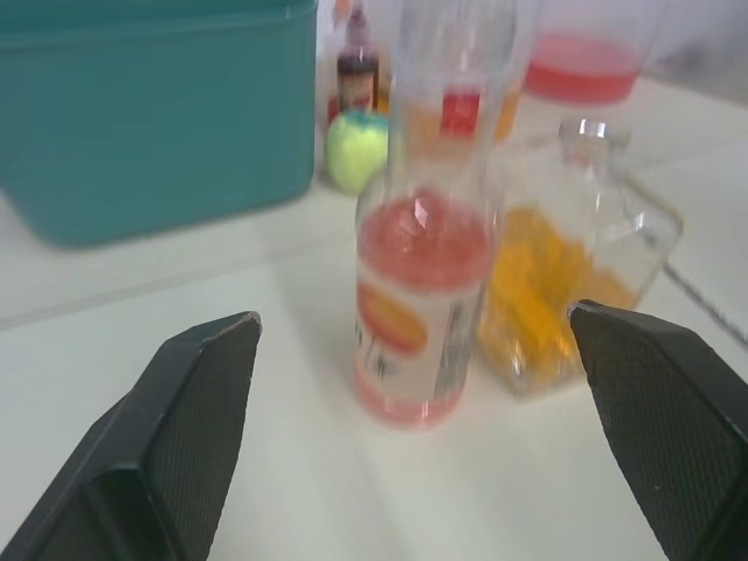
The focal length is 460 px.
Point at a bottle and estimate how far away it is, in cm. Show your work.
Pixel: (427, 216)
Opposite edges: (358, 204), (497, 216)
Apparent size = sqrt((497 - 358)^2 + (216 - 204)^2) = 140 px
True size: about 5.5 cm
Depth = focal length * true size / apparent size = 460 * 5.5 / 140 = 18.1 cm
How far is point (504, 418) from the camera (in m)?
0.25
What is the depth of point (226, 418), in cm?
8.0
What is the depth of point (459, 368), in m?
0.22
